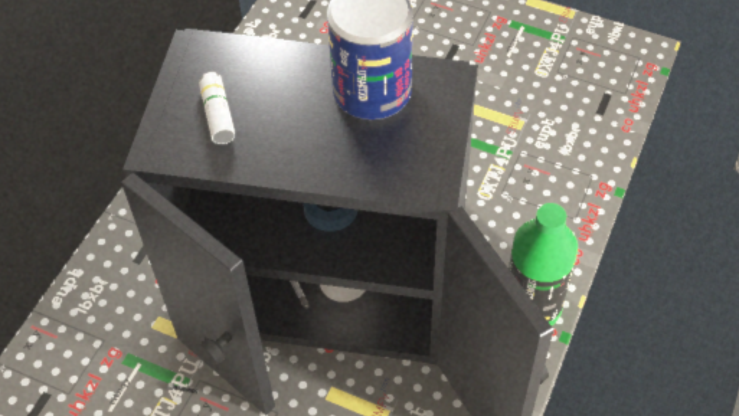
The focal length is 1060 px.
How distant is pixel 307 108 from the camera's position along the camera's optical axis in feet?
3.24

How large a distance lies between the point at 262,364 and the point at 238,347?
36 millimetres

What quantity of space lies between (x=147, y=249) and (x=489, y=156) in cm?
48.2

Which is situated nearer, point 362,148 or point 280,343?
point 362,148

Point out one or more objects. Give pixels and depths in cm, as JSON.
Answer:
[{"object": "battery", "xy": [216, 108], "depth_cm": 96.3}, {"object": "can", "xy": [370, 49], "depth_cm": 89.5}, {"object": "bottle", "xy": [545, 259], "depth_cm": 108.1}]

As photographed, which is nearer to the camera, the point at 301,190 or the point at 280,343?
the point at 301,190

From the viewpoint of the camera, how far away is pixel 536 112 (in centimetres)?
137.0

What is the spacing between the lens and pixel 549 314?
3.829 feet

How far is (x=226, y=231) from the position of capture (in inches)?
42.76

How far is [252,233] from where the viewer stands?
1083mm

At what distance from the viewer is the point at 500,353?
959 mm

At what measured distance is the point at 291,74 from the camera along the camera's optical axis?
3.321ft

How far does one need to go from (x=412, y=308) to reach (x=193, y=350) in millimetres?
245

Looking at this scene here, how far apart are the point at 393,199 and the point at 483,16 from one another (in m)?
0.61

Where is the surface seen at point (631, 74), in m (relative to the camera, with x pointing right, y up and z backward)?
(0.352, 0.180, -1.404)

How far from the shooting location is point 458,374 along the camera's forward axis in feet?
3.65

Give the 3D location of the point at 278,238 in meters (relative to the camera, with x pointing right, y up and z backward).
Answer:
(-0.092, -0.030, -1.080)
